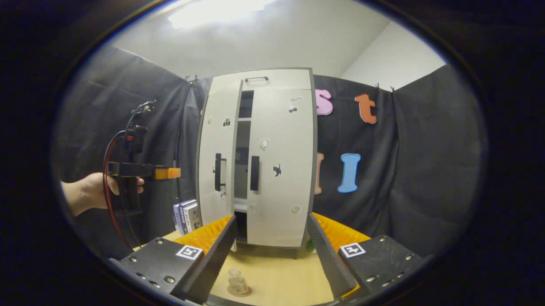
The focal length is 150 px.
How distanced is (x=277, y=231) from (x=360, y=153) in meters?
0.78

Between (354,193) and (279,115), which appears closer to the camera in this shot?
(279,115)

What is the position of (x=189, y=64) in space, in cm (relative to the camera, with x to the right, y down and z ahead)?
(-131.6, -163.6, 153.0)

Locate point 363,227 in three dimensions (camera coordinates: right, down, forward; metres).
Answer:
(0.727, 0.661, 0.799)

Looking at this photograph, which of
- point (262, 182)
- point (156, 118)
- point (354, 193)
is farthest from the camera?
point (354, 193)

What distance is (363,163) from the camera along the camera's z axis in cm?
84.4

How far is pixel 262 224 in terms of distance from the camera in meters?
0.53

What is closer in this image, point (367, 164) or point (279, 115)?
point (279, 115)

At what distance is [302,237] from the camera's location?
0.50 m

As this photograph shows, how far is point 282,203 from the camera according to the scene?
1.721 ft

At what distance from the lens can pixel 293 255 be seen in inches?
22.07

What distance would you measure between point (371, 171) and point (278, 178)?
2.463 ft

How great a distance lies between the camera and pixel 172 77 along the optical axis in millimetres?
722

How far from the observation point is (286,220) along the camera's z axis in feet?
1.69

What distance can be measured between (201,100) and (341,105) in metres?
1.04

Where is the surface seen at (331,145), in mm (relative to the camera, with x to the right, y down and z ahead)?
(391, -62, 879)

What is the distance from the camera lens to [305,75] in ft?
1.90

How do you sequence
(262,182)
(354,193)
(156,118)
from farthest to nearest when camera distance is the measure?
(354,193) → (156,118) → (262,182)

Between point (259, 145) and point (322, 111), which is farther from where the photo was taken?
point (322, 111)

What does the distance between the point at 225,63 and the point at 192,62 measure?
54.9 centimetres

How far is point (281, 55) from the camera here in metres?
1.73

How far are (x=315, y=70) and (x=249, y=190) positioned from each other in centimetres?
259.0

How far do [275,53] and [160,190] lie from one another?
2429 millimetres
